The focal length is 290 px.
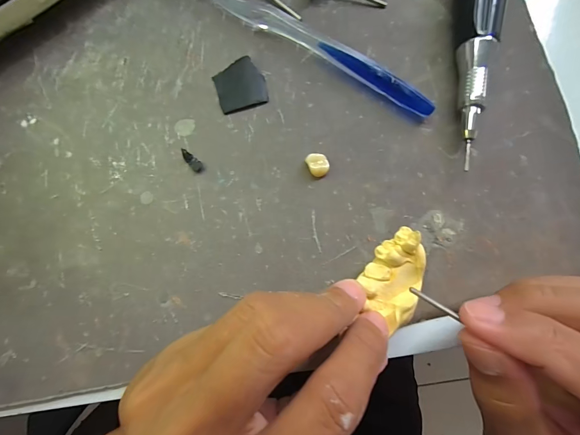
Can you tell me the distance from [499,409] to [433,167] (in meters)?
0.110

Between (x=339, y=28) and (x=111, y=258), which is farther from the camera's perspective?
(x=339, y=28)

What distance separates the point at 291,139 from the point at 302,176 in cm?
2.2

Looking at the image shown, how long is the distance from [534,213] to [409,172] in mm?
69

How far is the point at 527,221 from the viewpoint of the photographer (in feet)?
0.496

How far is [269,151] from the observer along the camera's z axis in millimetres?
157

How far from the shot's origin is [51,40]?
16.9cm

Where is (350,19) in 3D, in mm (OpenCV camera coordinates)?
(37, -120, 174)

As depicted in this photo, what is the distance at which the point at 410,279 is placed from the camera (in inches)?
4.99

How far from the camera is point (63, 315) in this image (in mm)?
140

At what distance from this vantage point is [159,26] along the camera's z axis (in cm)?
17.2

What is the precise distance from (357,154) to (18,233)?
18.1cm

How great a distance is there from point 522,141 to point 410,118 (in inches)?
2.50

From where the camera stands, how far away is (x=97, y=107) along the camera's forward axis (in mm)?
162

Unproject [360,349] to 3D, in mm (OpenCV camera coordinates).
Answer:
(24, 45, 98)

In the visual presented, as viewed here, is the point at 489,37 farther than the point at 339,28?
No

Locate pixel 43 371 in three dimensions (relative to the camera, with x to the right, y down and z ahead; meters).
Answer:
(-0.116, 0.073, 0.135)

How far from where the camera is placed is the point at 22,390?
0.134 m

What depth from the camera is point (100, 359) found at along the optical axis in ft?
0.446

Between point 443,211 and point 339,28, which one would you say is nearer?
point 443,211

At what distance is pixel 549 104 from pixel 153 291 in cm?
23.7
